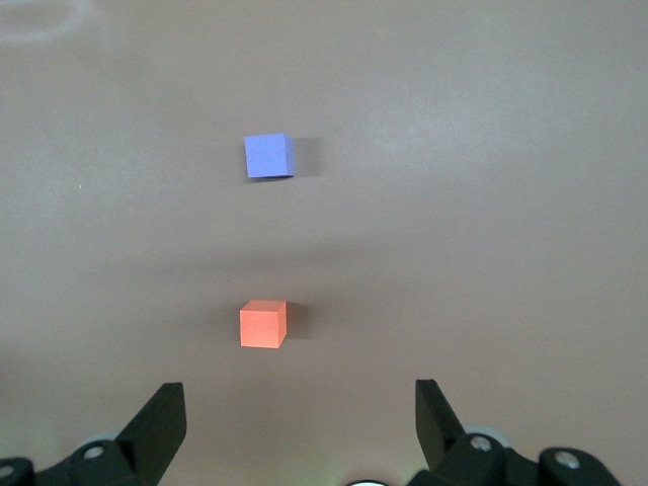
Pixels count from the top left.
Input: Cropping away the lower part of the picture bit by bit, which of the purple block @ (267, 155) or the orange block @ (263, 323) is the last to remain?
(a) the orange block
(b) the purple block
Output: (b) the purple block
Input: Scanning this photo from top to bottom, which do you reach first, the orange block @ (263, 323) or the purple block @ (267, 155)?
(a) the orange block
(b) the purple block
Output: (b) the purple block
